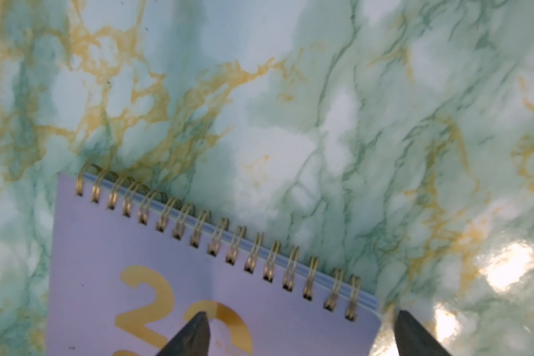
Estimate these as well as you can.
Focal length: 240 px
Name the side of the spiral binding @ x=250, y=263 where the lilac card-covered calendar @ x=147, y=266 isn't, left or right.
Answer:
right
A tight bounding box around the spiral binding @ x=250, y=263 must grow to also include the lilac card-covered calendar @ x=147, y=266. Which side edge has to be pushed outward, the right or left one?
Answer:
left
